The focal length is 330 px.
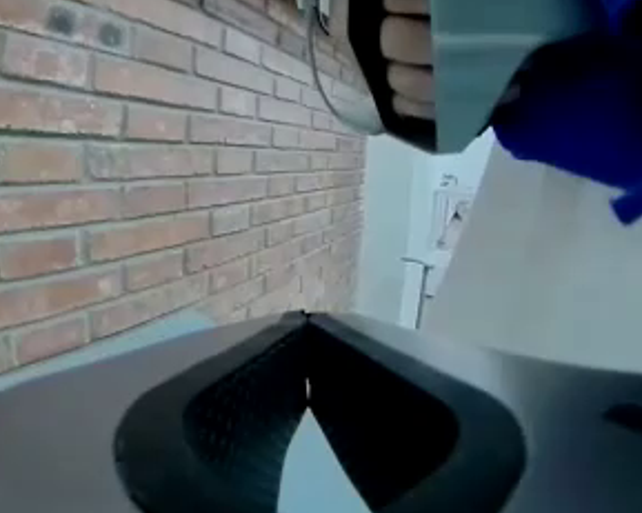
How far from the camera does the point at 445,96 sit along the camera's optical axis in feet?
0.345

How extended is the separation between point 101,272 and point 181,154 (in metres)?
0.224

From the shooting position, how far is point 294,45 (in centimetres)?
70.5

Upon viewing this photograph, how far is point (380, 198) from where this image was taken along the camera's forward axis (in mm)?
1352

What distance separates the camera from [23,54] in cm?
25.1

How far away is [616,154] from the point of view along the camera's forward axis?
0.310ft

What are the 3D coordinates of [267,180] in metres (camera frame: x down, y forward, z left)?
(-0.169, 0.747, 0.122)

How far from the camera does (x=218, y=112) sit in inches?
21.92

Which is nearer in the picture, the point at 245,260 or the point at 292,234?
the point at 245,260

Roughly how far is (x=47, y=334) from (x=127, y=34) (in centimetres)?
43.1

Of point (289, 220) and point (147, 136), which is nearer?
point (147, 136)

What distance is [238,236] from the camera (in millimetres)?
704

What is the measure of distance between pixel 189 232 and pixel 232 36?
1.251ft

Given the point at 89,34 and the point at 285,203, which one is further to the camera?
the point at 285,203

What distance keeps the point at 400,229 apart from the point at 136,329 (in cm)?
106.0

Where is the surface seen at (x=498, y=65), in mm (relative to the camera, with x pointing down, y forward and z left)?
(-59, 91, -60)

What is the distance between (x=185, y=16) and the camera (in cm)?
42.2

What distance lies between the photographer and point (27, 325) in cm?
36.0

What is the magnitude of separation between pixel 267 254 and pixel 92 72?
561 millimetres

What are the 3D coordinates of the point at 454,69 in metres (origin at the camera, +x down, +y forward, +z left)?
(-0.060, 0.096, -0.047)

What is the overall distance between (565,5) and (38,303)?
546mm

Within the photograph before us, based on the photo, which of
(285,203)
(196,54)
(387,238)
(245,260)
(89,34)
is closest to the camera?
(89,34)

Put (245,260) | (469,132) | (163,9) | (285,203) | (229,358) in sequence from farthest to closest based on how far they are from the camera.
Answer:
(285,203) → (245,260) → (163,9) → (469,132) → (229,358)
